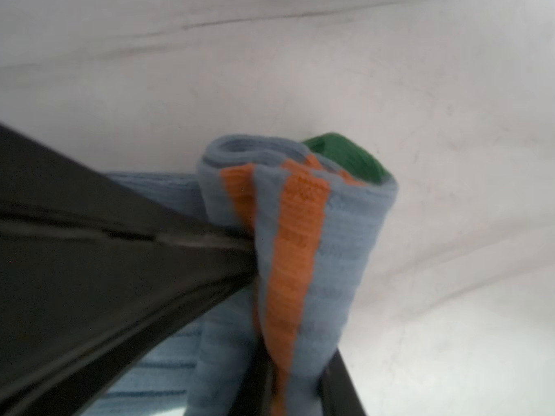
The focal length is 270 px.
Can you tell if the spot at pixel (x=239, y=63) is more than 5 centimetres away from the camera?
yes
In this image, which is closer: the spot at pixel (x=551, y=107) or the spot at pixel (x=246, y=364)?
the spot at pixel (x=246, y=364)
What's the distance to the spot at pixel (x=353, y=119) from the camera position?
10.8 centimetres
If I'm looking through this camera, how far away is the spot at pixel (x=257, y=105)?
10.2 centimetres
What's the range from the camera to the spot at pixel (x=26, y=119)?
9.4 centimetres
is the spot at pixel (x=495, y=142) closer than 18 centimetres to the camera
yes
